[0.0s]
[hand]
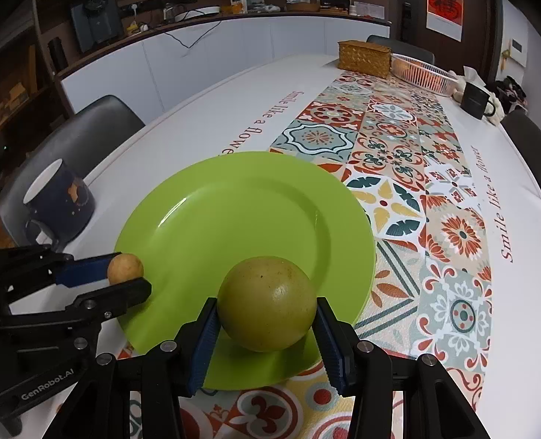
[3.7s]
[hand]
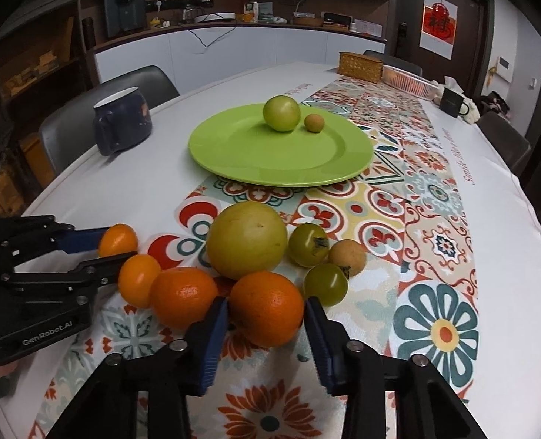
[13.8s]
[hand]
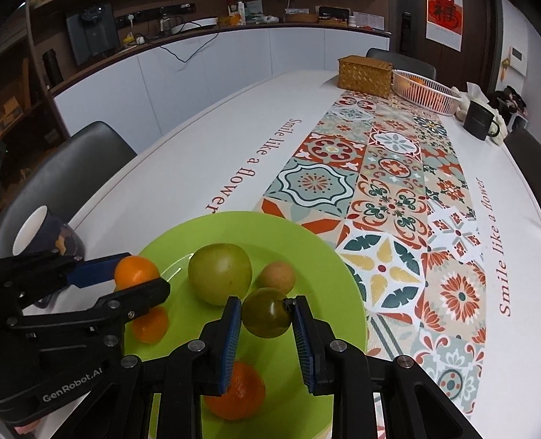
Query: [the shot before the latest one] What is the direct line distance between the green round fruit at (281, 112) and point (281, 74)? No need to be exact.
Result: 0.51 m.
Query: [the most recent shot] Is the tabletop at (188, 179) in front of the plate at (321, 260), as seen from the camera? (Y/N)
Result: N.
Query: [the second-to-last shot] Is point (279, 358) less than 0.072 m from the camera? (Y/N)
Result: N.
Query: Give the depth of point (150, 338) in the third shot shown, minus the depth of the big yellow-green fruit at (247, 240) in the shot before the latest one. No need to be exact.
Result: 0.02 m.
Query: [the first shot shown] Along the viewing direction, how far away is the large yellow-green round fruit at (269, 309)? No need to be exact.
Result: 0.09 m.
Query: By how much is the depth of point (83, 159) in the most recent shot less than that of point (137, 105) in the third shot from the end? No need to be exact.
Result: 0.44 m.
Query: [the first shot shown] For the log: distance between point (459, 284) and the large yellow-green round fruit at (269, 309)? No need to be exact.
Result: 0.18 m.
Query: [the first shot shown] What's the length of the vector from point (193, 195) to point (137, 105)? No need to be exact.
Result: 0.88 m.
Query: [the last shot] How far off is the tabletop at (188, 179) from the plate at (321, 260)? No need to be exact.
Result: 0.22 m.
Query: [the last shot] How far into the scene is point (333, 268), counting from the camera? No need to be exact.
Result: 0.18 m.
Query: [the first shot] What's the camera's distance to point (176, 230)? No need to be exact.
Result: 0.20 m.
